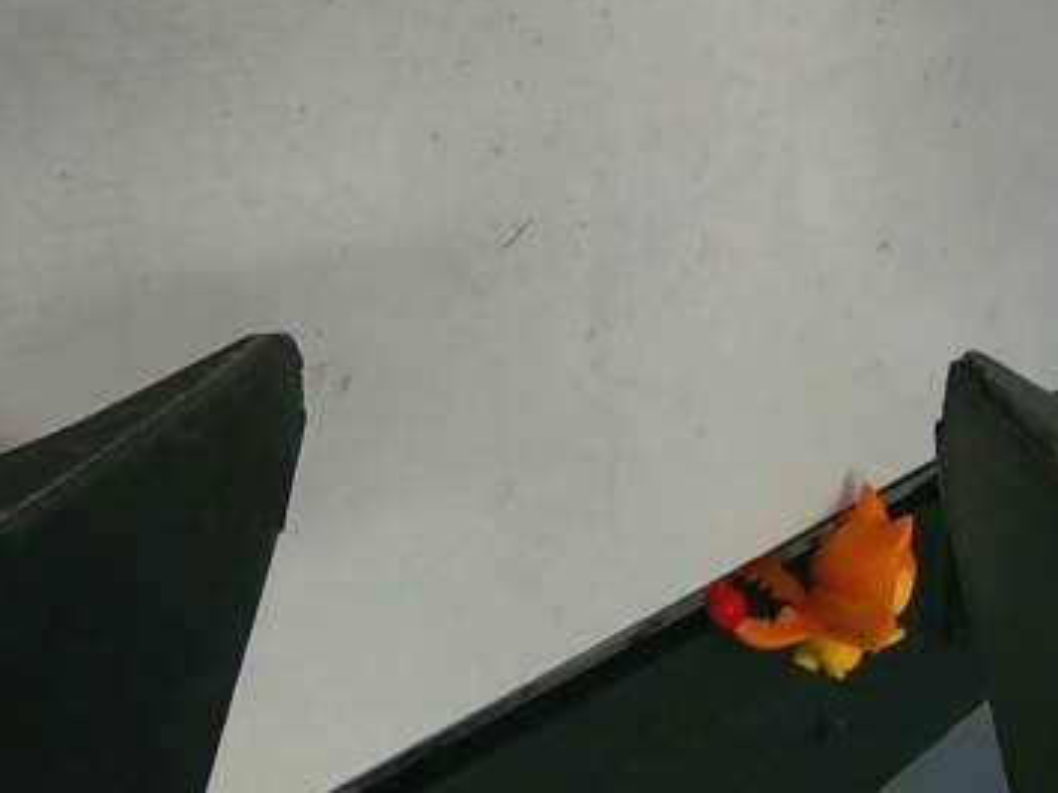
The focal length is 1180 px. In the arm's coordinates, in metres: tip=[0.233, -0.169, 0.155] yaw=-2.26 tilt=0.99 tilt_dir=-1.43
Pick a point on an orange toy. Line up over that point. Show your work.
Orange toy: pixel (844, 618)
Going straight down, the gripper lands at: (157, 212)
Gap right in the picture ≈ 0.230 m
Gap up in the picture ≈ -0.181 m
Picture right, in the arm's axes = (cos(yaw), sin(yaw)) = (cos(-2.26), sin(-2.26)) = (-0.636, -0.772)
Picture up, in the arm's axes = (-sin(yaw), cos(yaw)) = (0.772, -0.636)
Move = gap right × picture right + gap up × picture up = 0.230 × (-0.636, -0.772) + (-0.181) × (0.772, -0.636) = (-0.286, -0.062) m
Target = tip + move = (0.233, -0.169) + (-0.286, -0.062) = (-0.053, -0.231) m
Length of the move = √((-0.286)² + (-0.062)²) = 0.293 m
Lined up already (within 0.02 m)? 0.293 ≥ 0.02, so no
